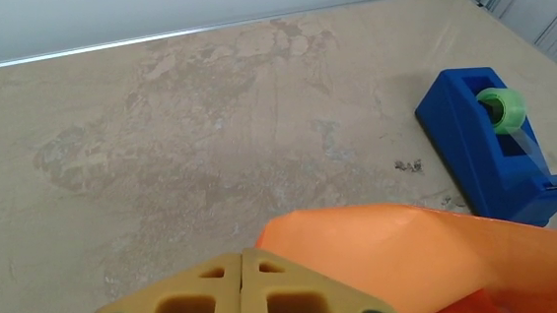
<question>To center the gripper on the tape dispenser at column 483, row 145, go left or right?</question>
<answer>right</answer>
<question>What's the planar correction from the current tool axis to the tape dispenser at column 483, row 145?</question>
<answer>right by 218 mm / down by 92 mm</answer>
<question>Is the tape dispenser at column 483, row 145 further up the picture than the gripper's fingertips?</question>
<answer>yes</answer>
